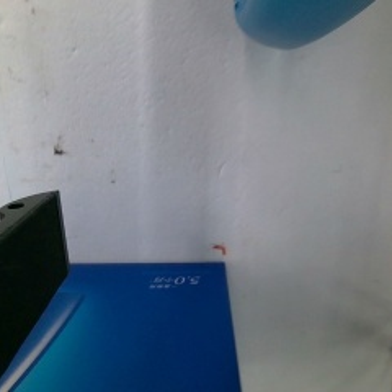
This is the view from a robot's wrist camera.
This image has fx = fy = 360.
**Question:** Depth-wise, pixel (337,271) or the box at pixel (126,335): which comes first?
**Answer:** the box at pixel (126,335)

**Question:** Could you check if pixel (141,167) is closer to the camera than 6 inches?
**Answer:** no

**Question:** Depth estimate for pixel (126,306), please. Write numbers in words.
**Answer:** eight inches

**Question:** Find the depth of pixel (175,177). Write numbers in words.
**Answer:** ten inches

**Question:** distance camera pixel (242,87)
Write numbers in words.
**Answer:** nine inches

**Question:** What's the camera depth reading for pixel (103,283)? Write numbers in words.
**Answer:** nine inches

